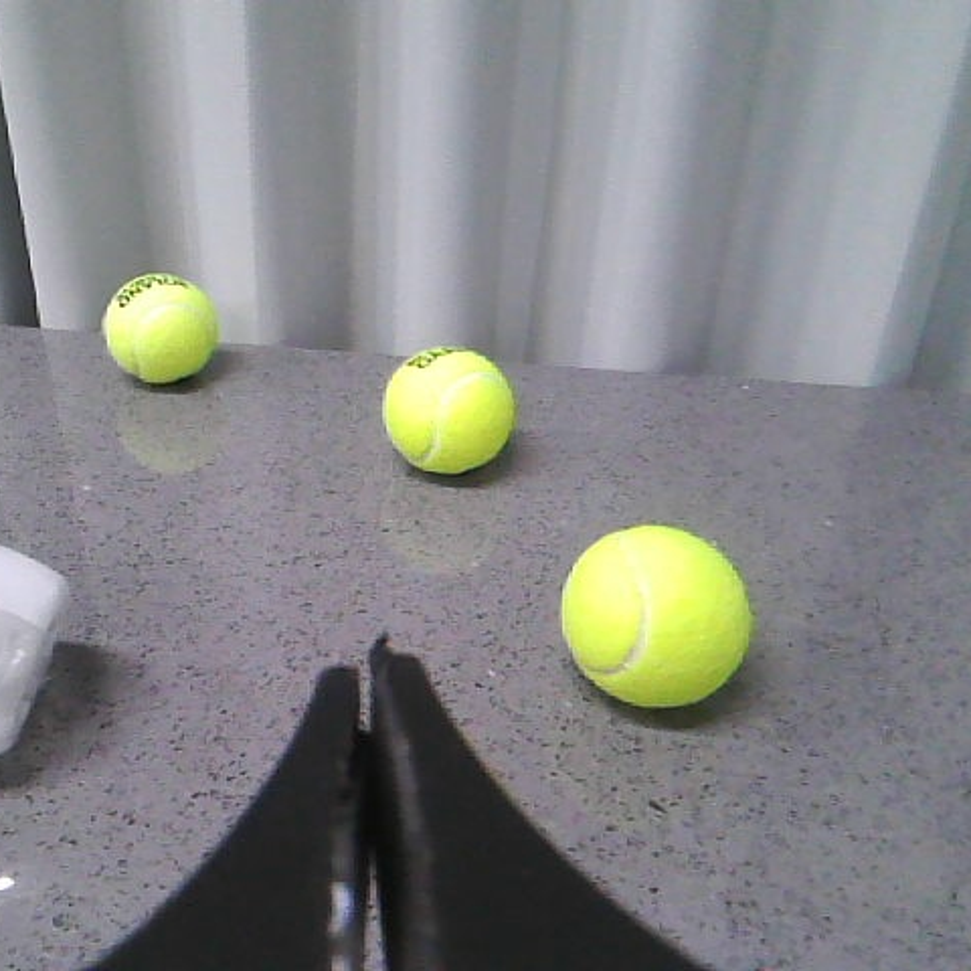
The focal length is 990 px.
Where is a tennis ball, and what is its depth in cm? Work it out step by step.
Position in the image: (654, 597)
Edge pixels: (615, 696), (695, 537)
Size in the image = sqrt((695 - 615)^2 + (696 - 537)^2) = 178 px
Physical size ≈ 6.4 cm
Distance from the camera = focal length * physical size / size in the image = 990 * 6.4 / 178 = 35.6 cm
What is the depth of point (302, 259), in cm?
66.4
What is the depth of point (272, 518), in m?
0.488
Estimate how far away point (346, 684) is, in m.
0.107
